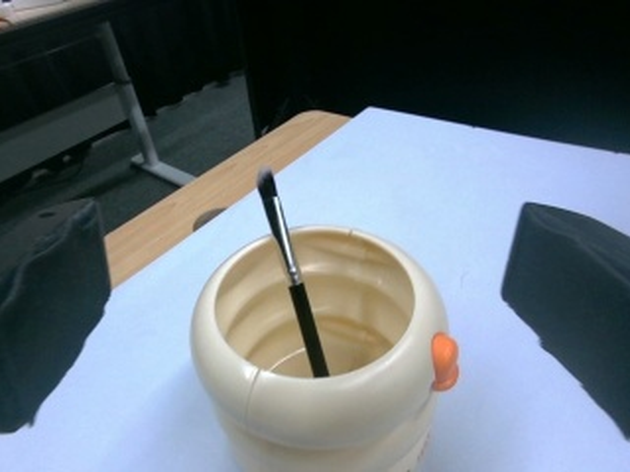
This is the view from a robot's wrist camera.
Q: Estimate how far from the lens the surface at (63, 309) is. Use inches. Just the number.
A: 2.8
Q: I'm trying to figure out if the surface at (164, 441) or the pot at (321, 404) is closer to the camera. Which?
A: pot at (321, 404)
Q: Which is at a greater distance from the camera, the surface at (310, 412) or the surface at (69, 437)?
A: surface at (69, 437)
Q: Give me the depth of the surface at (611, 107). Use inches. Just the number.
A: 29.3
